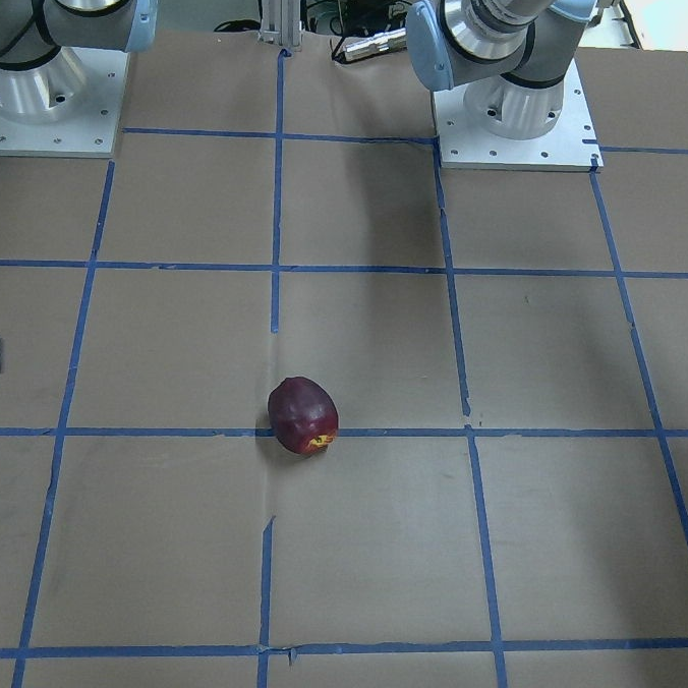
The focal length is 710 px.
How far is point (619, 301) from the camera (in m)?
0.971
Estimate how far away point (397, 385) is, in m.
0.892
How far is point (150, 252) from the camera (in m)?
0.978
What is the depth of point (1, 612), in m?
0.740
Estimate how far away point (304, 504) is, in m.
0.811
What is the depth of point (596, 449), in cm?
86.3
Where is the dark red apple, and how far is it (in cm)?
(303, 416), 79.3 cm
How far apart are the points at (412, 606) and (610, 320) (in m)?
0.461
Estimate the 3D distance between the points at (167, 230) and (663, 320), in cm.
69.0
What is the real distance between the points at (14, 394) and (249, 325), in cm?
29.8
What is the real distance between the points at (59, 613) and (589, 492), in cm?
60.4
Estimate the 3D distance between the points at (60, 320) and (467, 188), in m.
0.604
